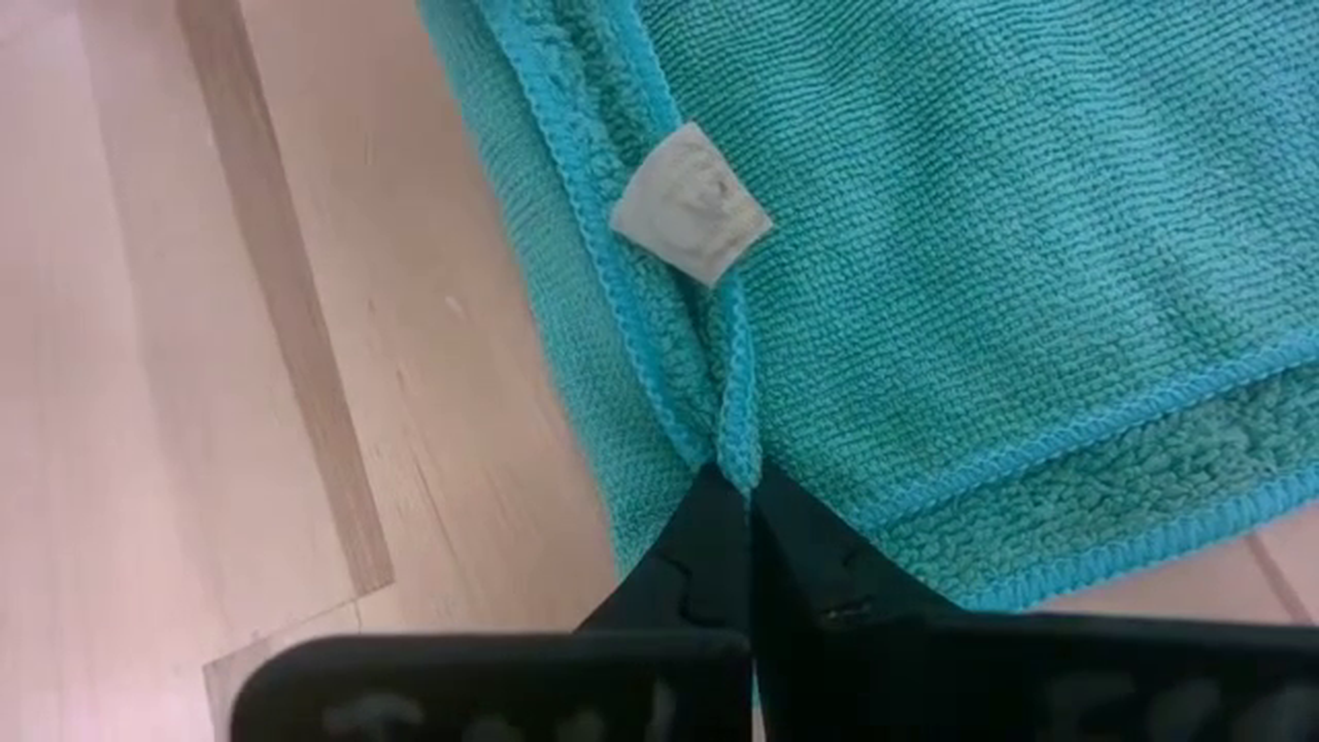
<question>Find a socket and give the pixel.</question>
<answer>I'd need a view that shows the socket, and this one doesn't.</answer>
